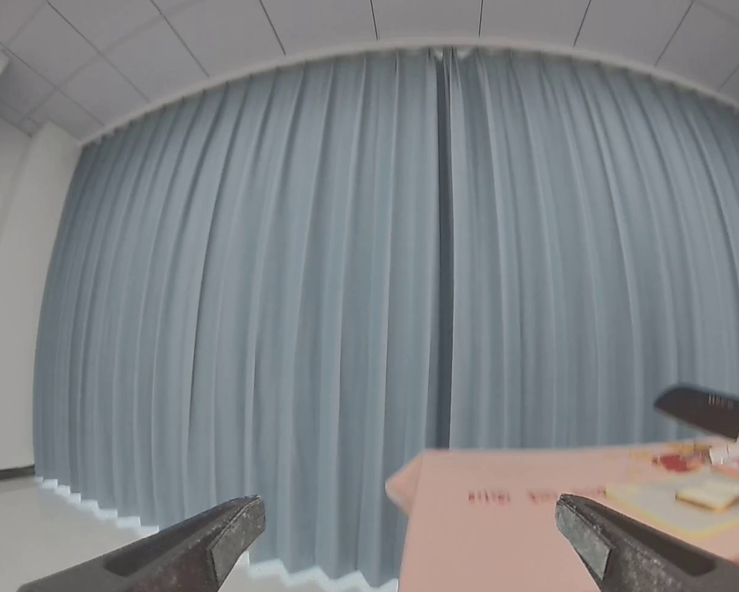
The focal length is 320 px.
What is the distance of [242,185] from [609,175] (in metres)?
1.892

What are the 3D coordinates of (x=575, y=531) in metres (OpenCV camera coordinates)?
(0.058, 0.065, 0.062)

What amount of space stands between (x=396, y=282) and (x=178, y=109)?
7.112 feet

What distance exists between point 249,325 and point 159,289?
65.8cm

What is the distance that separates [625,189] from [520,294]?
0.834 meters

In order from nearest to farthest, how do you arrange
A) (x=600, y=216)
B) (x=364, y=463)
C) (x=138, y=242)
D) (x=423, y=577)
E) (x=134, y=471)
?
1. (x=423, y=577)
2. (x=364, y=463)
3. (x=600, y=216)
4. (x=134, y=471)
5. (x=138, y=242)

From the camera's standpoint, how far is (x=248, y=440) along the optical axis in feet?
4.188

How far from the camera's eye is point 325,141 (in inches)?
63.78

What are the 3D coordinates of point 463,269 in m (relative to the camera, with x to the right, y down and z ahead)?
(0.390, -0.114, 1.283)

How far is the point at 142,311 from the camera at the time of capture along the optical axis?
1.585 m

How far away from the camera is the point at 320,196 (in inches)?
60.09

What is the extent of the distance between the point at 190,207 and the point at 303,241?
83.7 cm

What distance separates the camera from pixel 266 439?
1.285m

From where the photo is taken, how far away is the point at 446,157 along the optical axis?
1.483m

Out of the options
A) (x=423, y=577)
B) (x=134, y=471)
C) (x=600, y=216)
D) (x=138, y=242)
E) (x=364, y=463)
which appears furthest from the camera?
(x=138, y=242)

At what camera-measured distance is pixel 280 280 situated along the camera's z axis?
147.6cm

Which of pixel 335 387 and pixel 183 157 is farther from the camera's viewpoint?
pixel 183 157

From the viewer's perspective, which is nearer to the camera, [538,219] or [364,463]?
[364,463]

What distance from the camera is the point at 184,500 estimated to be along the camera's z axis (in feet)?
4.111

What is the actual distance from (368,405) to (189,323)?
39.27 inches

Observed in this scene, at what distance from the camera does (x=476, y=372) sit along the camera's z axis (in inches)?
46.65

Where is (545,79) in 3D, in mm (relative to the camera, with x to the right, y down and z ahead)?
(984, -1323, 1527)

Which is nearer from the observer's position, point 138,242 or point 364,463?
point 364,463
